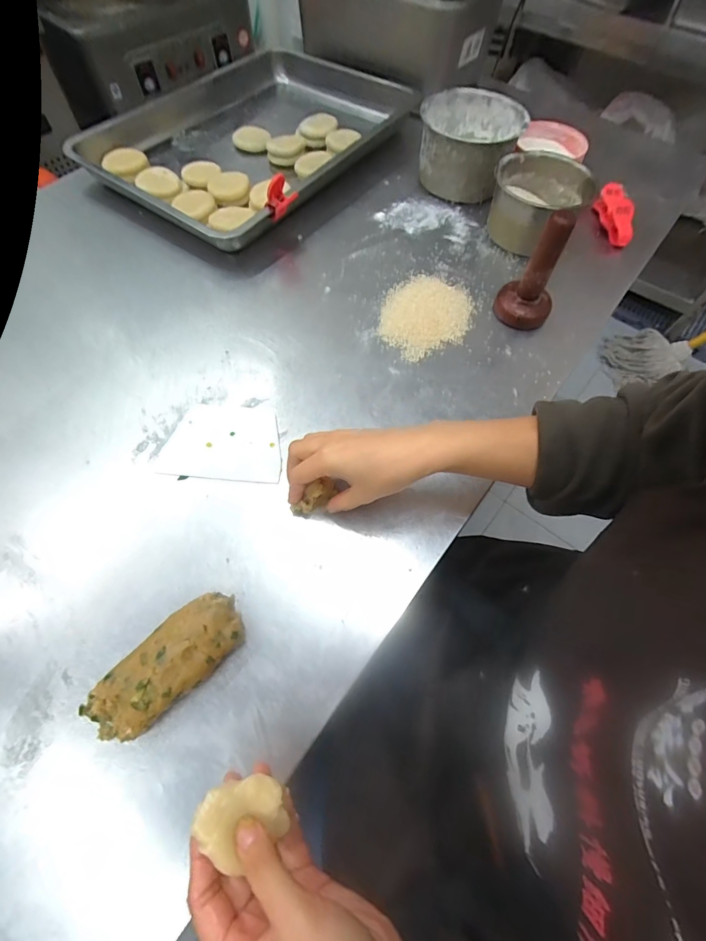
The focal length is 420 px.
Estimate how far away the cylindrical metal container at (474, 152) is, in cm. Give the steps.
Edge pixels: (472, 87), (472, 205)
Actual span ≈ 17.7 cm
Apparent span = 205 - 87 = 118 px
Distance = focal length · actual span / apparent span = 420 · 17.7 / 118 = 63.0 cm
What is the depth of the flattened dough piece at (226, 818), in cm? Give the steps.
Edge pixels: (203, 855), (279, 782)
Actual span ≈ 6.4 cm
Apparent span = √((279 - 203)² + (855 - 782)²) = 105 px
Distance = focal length · actual span / apparent span = 420 · 6.4 / 105 = 25.6 cm
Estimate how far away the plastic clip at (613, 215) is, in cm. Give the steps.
Edge pixels: (601, 188), (629, 243)
Actual span ≈ 9.1 cm
Apparent span = √((629 - 601)² + (243 - 188)²) = 62 px
Distance = focal length · actual span / apparent span = 420 · 9.1 / 62 = 61.6 cm
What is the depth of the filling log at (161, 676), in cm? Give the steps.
Edge pixels: (98, 731), (235, 605)
Actual span ≈ 14.8 cm
Apparent span = √((235 - 98)² + (731 - 605)²) = 186 px
Distance = focal length · actual span / apparent span = 420 · 14.8 / 186 = 33.4 cm
